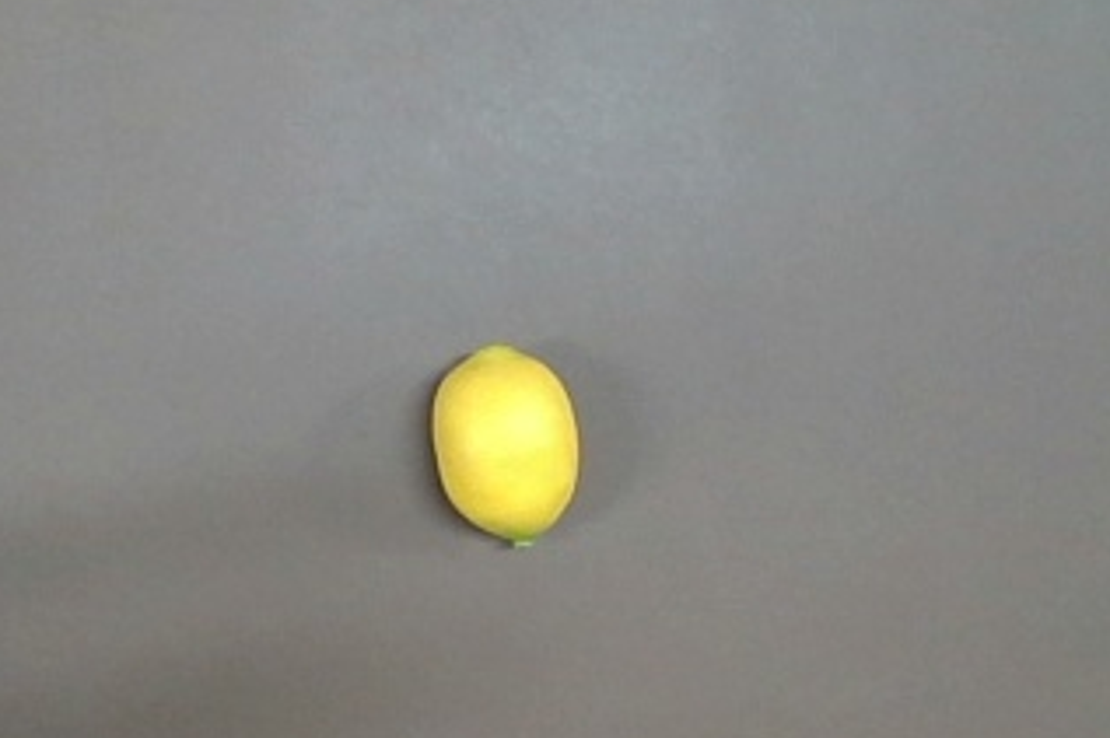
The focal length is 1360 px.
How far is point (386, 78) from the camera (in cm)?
62.0
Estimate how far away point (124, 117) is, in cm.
61.4
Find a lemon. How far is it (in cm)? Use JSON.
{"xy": [509, 438], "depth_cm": 58.3}
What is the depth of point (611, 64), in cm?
62.6
